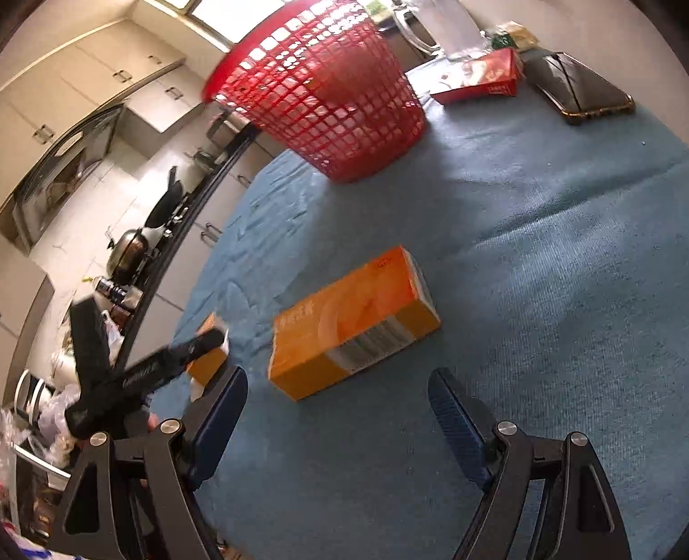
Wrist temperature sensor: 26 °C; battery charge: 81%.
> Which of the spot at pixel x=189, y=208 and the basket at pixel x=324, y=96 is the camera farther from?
the spot at pixel x=189, y=208
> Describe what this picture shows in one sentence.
A gripper's two fingers point toward an orange box on a blue-covered table, with a red plastic basket, a phone and other items further back and a kitchen on the left.
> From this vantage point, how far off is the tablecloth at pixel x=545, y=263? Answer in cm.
about 11.5 centimeters
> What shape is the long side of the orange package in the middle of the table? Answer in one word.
Rectangle
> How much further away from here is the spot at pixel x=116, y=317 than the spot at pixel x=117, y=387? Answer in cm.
about 81.0 centimeters
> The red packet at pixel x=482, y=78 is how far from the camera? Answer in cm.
about 21.0 centimeters
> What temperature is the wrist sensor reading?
The wrist sensor is reading 26 °C.
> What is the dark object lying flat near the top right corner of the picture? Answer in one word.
Phone
